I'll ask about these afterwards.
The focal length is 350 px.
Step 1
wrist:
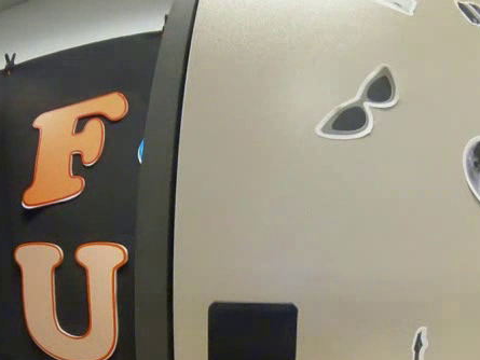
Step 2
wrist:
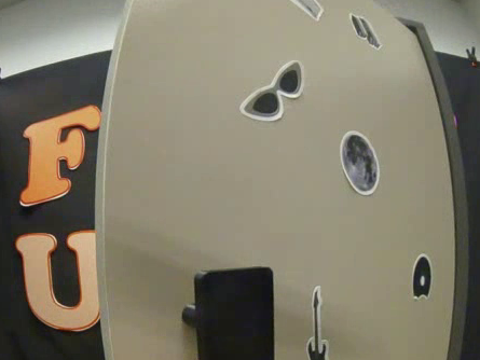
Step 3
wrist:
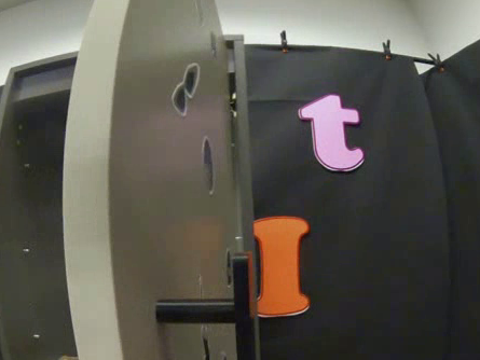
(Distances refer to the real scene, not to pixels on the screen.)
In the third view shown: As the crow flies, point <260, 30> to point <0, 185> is 117 centimetres.
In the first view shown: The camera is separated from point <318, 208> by 15 centimetres.
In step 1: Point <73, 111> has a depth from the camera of 83 centimetres.
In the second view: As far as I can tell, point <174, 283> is 15 centimetres from the camera.
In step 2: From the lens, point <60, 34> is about 116 centimetres away.
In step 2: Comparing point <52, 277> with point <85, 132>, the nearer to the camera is point <52, 277>.
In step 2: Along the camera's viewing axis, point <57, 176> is 90 centimetres out.
